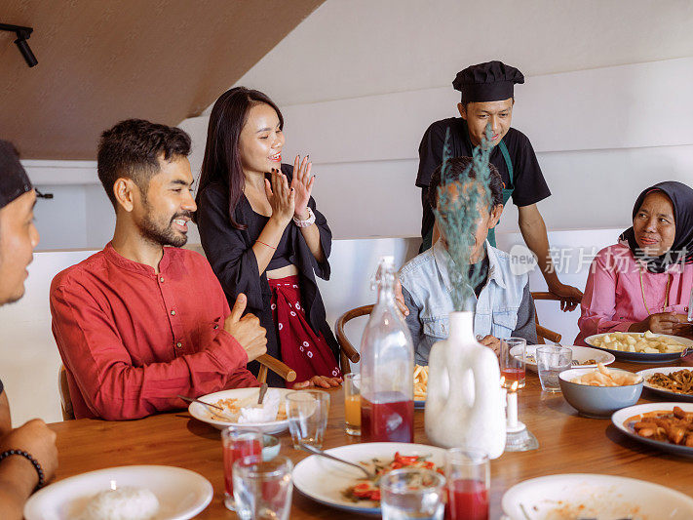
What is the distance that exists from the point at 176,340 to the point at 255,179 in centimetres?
98

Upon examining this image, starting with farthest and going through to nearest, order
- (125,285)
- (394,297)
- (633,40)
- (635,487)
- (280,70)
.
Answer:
(280,70) > (633,40) > (125,285) > (394,297) > (635,487)

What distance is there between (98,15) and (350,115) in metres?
1.88

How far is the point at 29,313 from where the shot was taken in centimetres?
279

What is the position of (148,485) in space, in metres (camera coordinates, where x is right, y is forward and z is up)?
(-0.32, 1.14, -0.37)

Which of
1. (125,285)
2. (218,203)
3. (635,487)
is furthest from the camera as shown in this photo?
(218,203)

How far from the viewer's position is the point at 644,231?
2.89 m

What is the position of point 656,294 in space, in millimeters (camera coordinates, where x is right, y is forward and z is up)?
(1271, 2906, -140)

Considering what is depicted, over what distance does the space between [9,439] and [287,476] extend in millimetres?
556

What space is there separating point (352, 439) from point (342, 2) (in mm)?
4533

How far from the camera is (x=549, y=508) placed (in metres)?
1.03

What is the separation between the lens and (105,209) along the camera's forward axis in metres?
6.99

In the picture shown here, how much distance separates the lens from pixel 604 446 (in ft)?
4.37

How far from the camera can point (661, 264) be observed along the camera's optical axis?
2898 mm

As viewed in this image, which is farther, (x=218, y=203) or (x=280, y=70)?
(x=280, y=70)

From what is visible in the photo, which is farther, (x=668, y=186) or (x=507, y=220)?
(x=507, y=220)

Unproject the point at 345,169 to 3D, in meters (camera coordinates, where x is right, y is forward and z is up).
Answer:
(-0.01, 5.47, 0.71)

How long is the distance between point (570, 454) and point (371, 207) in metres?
4.18

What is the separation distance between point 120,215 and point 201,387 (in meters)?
0.57

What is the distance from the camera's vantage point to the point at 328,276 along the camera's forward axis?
2917 millimetres

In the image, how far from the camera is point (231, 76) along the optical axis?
597cm

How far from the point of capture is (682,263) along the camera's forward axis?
292 cm

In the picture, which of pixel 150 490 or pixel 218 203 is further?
pixel 218 203
